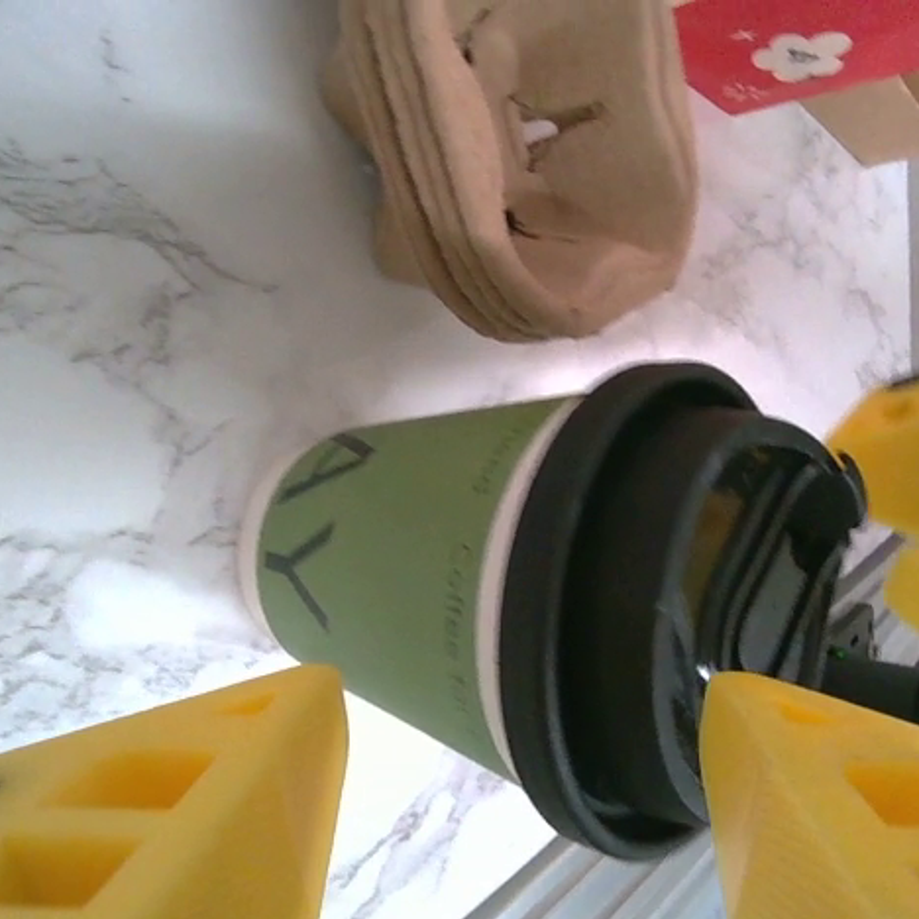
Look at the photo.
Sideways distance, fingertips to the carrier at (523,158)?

Left 0.3 centimeters.

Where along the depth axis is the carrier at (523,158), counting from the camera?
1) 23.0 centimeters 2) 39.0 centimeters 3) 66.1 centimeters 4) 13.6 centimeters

1

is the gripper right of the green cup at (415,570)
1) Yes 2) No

1

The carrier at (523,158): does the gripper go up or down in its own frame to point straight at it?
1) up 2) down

1

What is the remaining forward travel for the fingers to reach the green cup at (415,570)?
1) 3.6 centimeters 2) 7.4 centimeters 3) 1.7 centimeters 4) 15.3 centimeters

1

